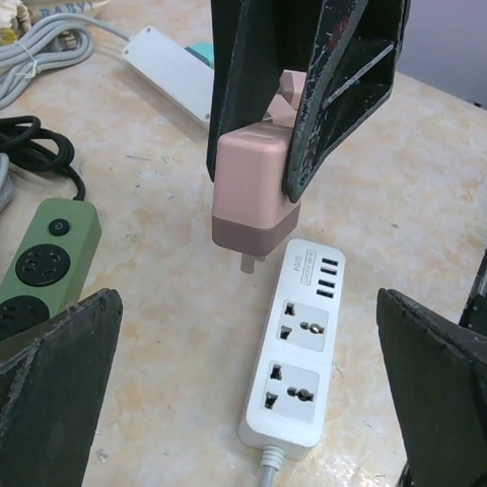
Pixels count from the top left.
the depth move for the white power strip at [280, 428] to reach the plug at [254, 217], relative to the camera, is closer
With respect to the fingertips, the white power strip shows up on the right side of the frame.
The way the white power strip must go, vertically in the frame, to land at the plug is up.
